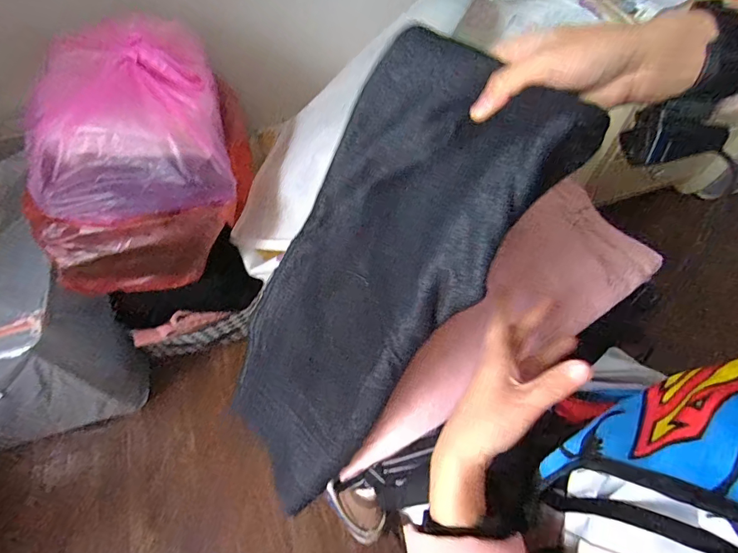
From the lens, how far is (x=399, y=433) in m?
0.39

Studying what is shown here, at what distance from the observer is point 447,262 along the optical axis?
0.26m

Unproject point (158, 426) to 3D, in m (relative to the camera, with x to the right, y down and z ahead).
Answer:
(-0.407, 0.288, 0.792)

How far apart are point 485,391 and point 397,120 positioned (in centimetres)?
21.7

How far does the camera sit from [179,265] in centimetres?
57.8

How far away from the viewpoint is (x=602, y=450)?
286 mm

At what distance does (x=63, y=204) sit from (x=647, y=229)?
72.2cm

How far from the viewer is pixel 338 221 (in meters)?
0.36

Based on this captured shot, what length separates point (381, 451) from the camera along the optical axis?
387mm

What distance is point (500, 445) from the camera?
0.980 feet

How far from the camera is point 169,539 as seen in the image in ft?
2.32

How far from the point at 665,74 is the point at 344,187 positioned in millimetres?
235

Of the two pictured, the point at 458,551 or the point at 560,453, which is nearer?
the point at 458,551

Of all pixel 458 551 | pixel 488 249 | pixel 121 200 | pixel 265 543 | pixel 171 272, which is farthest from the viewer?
pixel 265 543

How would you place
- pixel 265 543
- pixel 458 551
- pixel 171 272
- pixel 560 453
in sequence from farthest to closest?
pixel 265 543 > pixel 171 272 > pixel 560 453 > pixel 458 551

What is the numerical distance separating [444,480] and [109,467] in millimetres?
744

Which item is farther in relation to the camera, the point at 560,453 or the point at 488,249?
the point at 560,453

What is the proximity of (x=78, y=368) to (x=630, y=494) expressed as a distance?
0.73m

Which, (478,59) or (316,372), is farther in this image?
(316,372)

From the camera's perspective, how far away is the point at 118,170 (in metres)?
0.52

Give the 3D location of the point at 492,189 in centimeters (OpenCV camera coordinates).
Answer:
(7.1, -5.0, 23.5)

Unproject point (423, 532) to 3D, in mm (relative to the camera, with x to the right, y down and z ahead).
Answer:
(37, 175, 285)

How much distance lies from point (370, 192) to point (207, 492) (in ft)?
2.23
